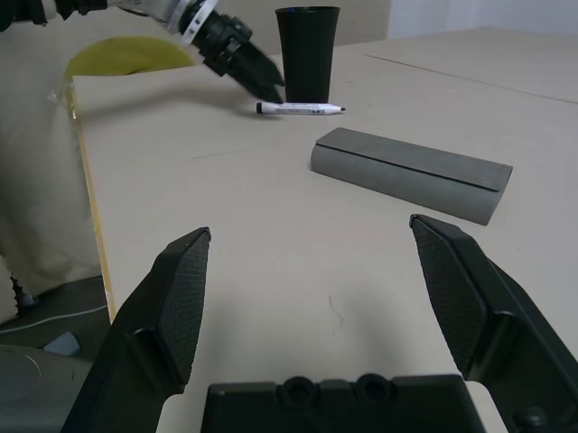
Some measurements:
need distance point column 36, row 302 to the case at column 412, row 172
49.4 inches
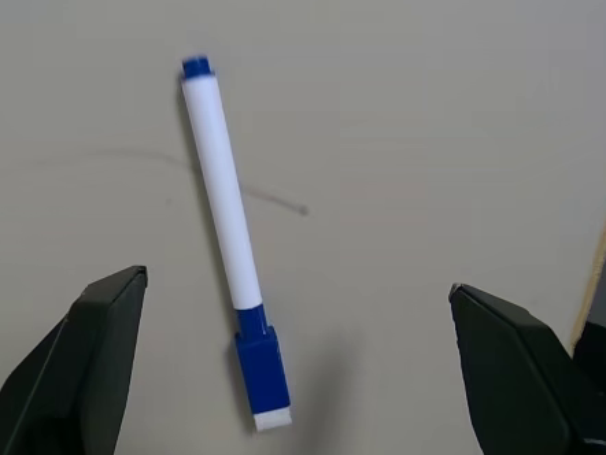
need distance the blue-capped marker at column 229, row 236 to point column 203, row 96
1.7 inches
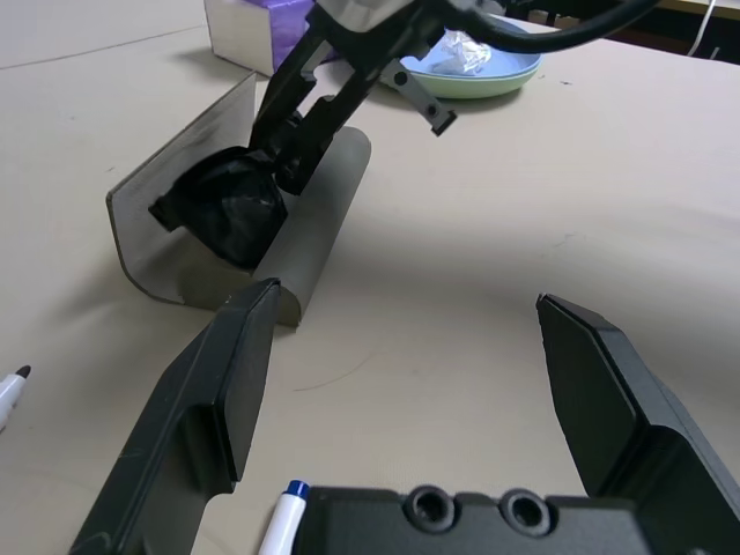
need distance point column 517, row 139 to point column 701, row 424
9.8 inches
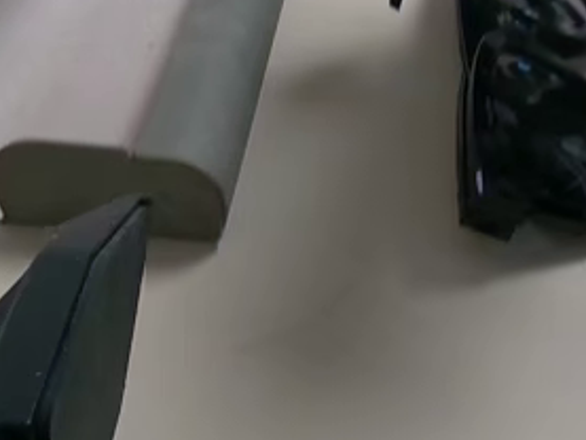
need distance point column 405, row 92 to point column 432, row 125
0.7 inches
